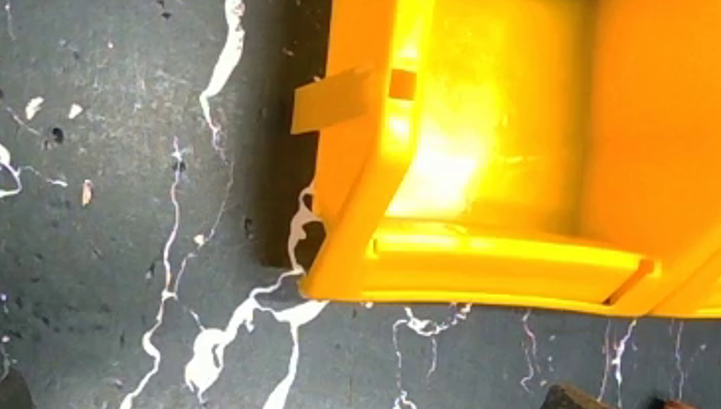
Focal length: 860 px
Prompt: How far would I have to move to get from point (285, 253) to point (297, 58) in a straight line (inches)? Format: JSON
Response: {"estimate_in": 2.5}

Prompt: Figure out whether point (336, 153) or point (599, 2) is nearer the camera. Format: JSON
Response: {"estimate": "point (336, 153)"}

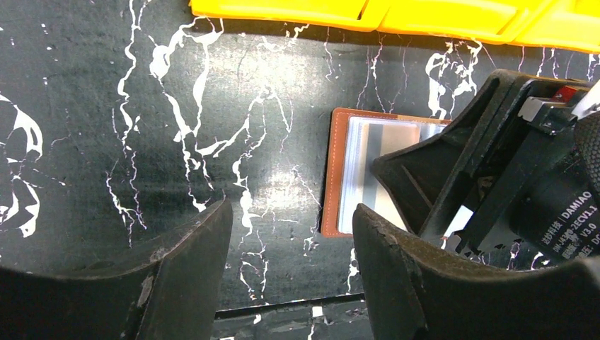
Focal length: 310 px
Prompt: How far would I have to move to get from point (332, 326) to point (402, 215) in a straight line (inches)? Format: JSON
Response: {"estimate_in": 5.7}

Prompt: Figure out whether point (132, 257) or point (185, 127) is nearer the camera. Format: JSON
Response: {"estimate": "point (132, 257)"}

